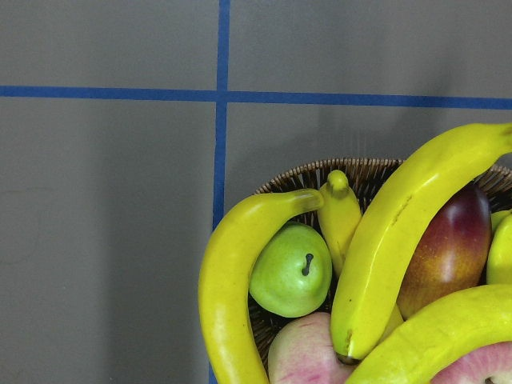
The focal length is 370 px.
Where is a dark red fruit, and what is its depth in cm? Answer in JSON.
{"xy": [448, 248], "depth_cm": 27.6}
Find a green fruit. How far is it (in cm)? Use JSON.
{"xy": [289, 268], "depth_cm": 27.0}
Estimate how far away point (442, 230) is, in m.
0.279
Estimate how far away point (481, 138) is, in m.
0.244
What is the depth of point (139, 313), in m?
0.353
